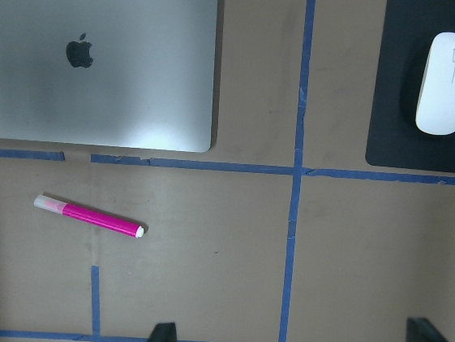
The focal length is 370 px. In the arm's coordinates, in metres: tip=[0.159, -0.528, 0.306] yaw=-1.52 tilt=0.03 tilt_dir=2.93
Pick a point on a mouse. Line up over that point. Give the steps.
Mouse: at (448, 83)
Where the gripper would land: (273, 209)
Gap right in the image ≈ 0.194 m
Gap up in the image ≈ 0.145 m
Image right, in the arm's axes = (cos(yaw), sin(yaw)) = (cos(-1.52), sin(-1.52)) = (0.051, -0.999)
Image up, in the arm's axes = (-sin(yaw), cos(yaw)) = (0.999, 0.051)
Move = gap right * image right + gap up * image up = 0.194 * (0.051, -0.999) + 0.145 * (0.999, 0.051) = (0.155, -0.186) m
Target = tip + move = (0.159, -0.528) + (0.155, -0.186) = (0.314, -0.714) m
Length of the move = sqrt(0.155^2 + (-0.186)^2) = 0.242 m
Lined up before moving (within 0.02 m)? 0.242 >= 0.02, so no
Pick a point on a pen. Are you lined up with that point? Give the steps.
Pen: at (90, 215)
Where the gripper would land: (273, 209)
Gap right in the image ≈ -0.223 m
Gap up in the image ≈ -0.004 m
Image right, in the arm's axes = (cos(yaw), sin(yaw)) = (cos(-1.52), sin(-1.52)) = (0.051, -0.999)
Image up, in the arm's axes = (-sin(yaw), cos(yaw)) = (0.999, 0.051)
Move = gap right * image right + gap up * image up = -0.223 * (0.051, -0.999) + (-0.004) * (0.999, 0.051) = (-0.015, 0.223) m
Target = tip + move = (0.159, -0.528) + (-0.015, 0.223) = (0.144, -0.305) m
Length of the move = sqrt((-0.015)^2 + 0.223^2) = 0.224 m
Lined up (within 0.02 m)? 0.224 >= 0.02, so no
